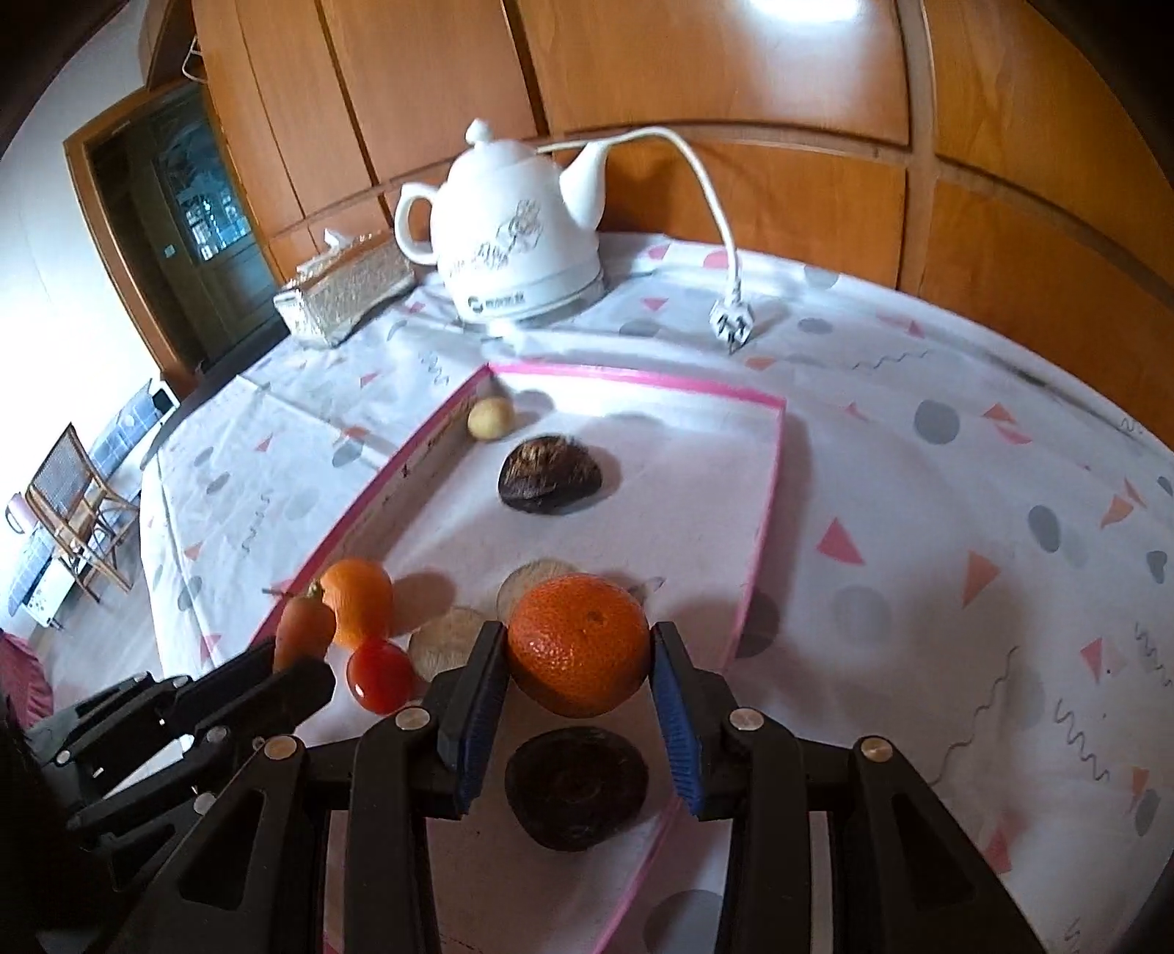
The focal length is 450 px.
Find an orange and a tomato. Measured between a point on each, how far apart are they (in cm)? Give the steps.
Orange: at (580, 654), depth ≈ 10.3 cm
Tomato: at (381, 677), depth ≈ 15.3 cm
Difference across the image ≈ 8.1 cm
Depth difference = 15.3 - 10.3 = 5.0 cm
Distance = √(difference across the image² + depth difference²) = √(8.1² + 5.0²) = 9.5 cm
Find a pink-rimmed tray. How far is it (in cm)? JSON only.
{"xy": [690, 455], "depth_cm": 22.7}
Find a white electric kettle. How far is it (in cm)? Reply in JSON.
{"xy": [515, 243], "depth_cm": 31.2}
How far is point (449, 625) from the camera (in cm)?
16.2
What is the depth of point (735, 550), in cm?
18.6
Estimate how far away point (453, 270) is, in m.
0.342
